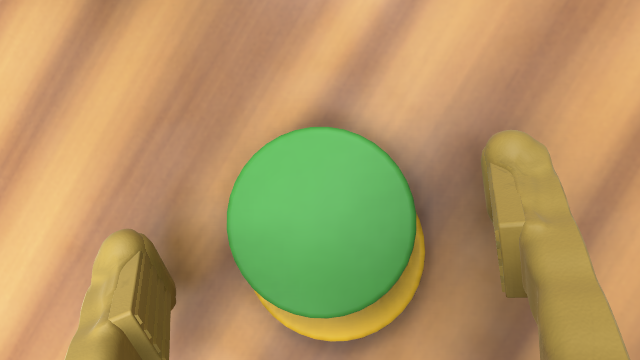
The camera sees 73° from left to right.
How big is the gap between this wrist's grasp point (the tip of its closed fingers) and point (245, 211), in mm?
23

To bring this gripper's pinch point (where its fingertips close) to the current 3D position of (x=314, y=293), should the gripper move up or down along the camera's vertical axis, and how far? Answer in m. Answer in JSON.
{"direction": "down", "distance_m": 0.023}

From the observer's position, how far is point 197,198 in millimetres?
156

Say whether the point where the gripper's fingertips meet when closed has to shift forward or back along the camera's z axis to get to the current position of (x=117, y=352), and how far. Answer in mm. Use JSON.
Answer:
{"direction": "back", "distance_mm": 38}

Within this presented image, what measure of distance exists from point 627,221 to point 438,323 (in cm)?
6.8

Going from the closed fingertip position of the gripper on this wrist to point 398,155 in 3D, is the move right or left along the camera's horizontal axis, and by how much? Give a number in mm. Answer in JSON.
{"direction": "right", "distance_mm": 28}

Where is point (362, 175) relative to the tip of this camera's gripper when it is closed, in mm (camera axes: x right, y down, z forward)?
(14, -14, -2)

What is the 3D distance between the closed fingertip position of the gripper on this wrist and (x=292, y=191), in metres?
0.012

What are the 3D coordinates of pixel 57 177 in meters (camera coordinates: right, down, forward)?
(-0.098, -0.001, 0.163)

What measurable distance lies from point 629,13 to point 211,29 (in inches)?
5.53

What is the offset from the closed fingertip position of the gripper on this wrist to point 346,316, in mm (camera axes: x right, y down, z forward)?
(9, 32, 5)

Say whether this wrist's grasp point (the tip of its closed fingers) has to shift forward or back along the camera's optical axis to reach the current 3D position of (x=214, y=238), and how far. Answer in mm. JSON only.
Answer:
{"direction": "forward", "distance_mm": 19}

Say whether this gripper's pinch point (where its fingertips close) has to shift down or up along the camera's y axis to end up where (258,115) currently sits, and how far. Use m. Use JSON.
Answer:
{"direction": "up", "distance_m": 0.035}

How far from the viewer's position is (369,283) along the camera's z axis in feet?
0.431

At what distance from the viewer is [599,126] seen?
140 mm

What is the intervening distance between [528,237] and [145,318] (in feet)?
0.301

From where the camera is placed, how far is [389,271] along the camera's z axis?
131 millimetres

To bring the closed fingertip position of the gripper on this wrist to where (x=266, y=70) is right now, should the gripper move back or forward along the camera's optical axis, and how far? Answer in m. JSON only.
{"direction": "forward", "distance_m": 0.019}

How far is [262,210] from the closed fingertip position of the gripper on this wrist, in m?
0.017

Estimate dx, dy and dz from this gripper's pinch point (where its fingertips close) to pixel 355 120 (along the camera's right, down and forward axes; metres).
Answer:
(0.013, -0.033, 0.015)
